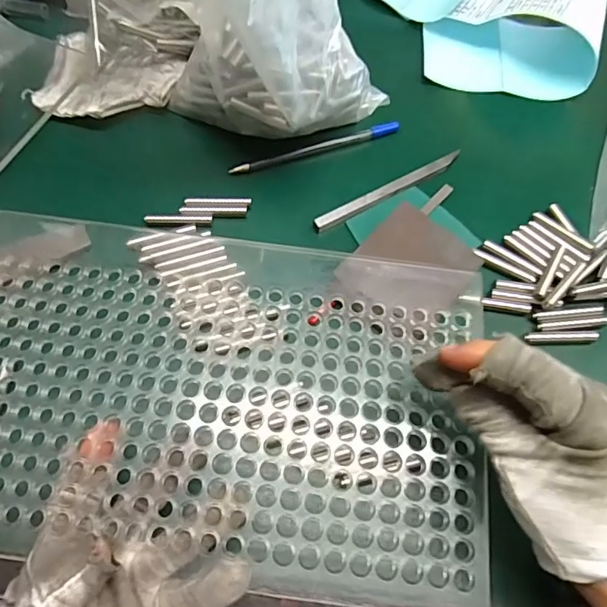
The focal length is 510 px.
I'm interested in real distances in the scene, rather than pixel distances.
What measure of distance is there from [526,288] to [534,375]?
0.162 meters

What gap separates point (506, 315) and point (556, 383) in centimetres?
15.6

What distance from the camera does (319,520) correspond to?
0.302 metres

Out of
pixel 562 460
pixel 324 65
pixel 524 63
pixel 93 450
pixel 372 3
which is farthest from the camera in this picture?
pixel 372 3

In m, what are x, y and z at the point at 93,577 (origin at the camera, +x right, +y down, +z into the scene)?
(-0.090, 0.117, 0.215)

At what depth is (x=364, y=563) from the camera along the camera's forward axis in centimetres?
29.2

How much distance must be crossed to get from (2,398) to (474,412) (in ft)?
0.781

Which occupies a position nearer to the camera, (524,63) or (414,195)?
(414,195)

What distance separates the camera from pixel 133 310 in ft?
0.944

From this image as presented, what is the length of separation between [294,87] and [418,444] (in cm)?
24.1

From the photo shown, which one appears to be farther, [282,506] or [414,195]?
[414,195]

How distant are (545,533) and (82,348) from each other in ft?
0.799

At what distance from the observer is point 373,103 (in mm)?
429

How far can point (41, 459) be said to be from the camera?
25.5 cm

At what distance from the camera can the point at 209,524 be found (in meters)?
0.242

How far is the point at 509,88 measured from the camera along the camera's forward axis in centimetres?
44.4

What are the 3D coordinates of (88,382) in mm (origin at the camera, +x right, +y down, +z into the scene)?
(-115, 42, 271)

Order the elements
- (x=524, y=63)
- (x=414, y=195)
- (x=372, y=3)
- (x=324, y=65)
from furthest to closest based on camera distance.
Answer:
(x=372, y=3)
(x=524, y=63)
(x=414, y=195)
(x=324, y=65)

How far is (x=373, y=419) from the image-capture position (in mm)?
328

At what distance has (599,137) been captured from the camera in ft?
1.375

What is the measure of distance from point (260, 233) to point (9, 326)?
6.64 inches

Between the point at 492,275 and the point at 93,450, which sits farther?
the point at 492,275

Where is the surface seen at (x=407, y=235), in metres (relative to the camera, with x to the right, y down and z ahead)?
(0.070, -0.046, 0.339)
